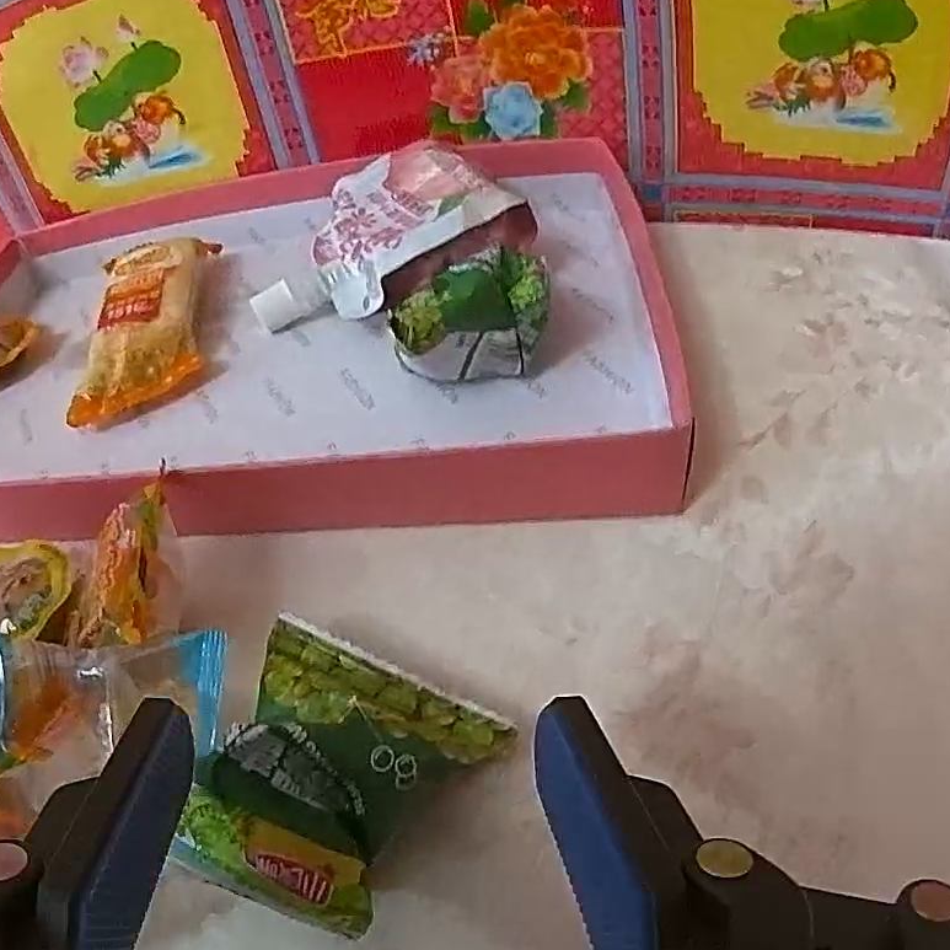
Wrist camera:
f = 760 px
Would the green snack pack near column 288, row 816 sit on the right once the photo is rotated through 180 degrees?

yes

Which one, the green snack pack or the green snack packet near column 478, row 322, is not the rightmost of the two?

the green snack pack

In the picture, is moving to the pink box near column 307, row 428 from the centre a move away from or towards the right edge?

away from

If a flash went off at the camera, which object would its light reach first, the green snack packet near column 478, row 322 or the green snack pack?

the green snack pack

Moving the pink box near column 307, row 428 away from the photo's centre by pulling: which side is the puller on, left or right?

left

